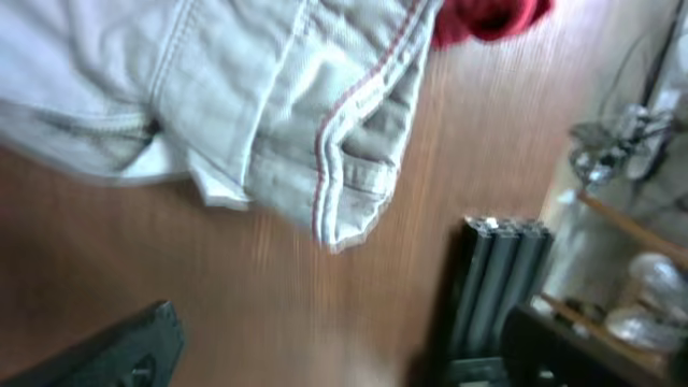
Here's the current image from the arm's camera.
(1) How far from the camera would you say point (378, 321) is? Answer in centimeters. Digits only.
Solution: 24.5
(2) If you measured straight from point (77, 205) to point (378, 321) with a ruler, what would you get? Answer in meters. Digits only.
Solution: 0.196
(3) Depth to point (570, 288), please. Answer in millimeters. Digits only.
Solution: 1368
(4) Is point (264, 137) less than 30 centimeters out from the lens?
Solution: yes
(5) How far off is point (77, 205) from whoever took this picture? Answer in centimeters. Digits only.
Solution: 18.1
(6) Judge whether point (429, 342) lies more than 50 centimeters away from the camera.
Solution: no
